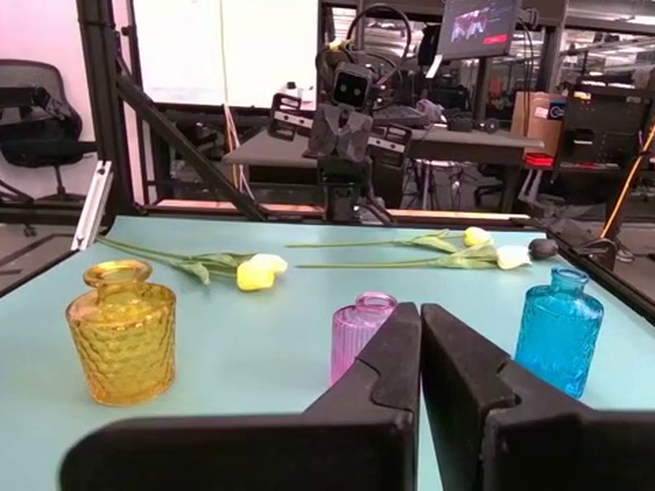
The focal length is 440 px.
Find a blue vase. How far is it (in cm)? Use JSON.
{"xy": [562, 314], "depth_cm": 35.7}
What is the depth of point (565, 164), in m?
2.348
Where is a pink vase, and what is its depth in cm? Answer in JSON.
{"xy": [359, 318], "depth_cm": 34.6}
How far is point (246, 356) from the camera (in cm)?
40.6
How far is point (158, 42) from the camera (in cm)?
292.4
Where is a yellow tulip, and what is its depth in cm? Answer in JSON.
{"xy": [257, 274], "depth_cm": 51.7}
